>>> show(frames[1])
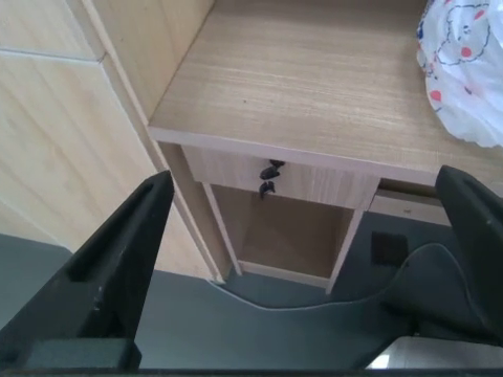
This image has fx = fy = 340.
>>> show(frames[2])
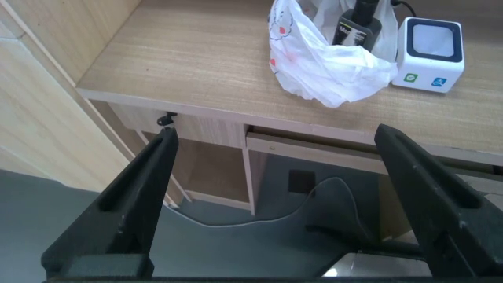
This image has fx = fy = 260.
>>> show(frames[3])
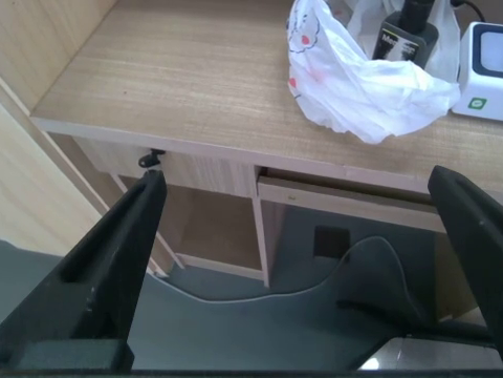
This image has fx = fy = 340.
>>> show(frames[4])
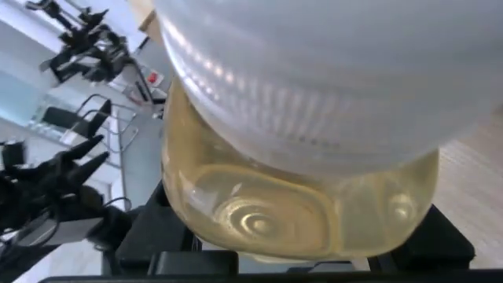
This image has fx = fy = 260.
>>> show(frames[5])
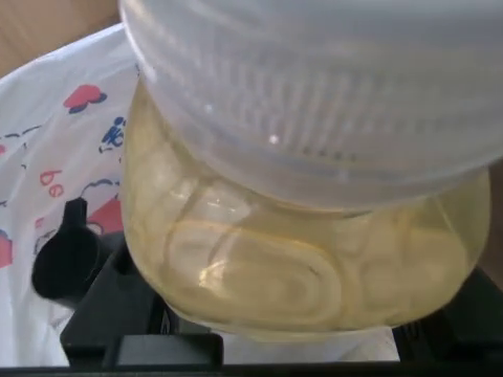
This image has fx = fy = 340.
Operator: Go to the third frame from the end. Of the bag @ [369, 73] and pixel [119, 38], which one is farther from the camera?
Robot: Pixel [119, 38]
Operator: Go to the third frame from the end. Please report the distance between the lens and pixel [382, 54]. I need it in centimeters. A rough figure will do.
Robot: 43 cm
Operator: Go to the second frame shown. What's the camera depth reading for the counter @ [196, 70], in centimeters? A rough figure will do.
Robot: 49 cm
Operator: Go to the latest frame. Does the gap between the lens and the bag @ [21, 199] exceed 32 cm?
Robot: No
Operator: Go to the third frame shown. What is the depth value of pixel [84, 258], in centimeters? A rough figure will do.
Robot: 9 cm
